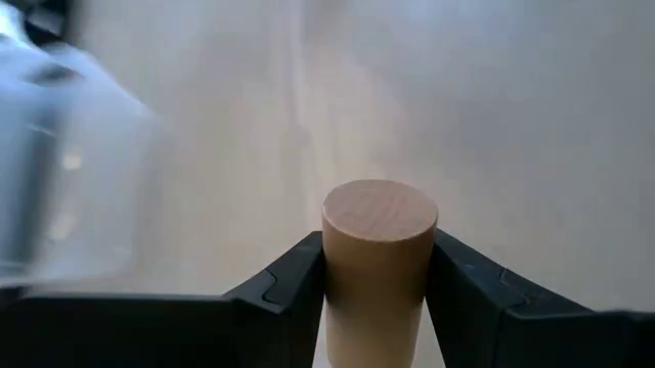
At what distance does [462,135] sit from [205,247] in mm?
240

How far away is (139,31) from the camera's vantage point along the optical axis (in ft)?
1.294

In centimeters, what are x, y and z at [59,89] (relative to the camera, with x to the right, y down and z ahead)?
(-27.4, -9.9, 33.1)

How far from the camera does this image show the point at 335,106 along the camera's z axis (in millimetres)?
304

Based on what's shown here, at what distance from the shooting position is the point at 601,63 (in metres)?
0.261

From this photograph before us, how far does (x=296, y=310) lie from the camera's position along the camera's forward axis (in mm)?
61

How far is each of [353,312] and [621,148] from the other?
10.38 inches

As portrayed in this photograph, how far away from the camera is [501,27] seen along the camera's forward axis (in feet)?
0.948

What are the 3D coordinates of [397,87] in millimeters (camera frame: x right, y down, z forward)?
(60, -89, 295)

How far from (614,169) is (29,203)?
1.731 ft

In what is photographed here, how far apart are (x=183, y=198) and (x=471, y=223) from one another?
25.4cm

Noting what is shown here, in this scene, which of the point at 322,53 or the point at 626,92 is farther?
the point at 322,53

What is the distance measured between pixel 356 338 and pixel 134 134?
1.128 ft

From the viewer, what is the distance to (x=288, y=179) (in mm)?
294

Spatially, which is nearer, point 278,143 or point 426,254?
point 426,254

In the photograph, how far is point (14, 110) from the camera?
33.4 centimetres

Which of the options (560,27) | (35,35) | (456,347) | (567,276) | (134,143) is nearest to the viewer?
(456,347)

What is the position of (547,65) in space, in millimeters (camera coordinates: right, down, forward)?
(178, -100, 270)

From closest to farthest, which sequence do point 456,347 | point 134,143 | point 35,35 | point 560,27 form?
point 456,347 < point 560,27 < point 134,143 < point 35,35

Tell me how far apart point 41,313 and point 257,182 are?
26.9 centimetres

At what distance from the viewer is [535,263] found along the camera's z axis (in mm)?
232

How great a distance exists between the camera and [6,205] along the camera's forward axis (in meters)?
0.323

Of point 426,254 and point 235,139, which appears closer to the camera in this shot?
point 426,254
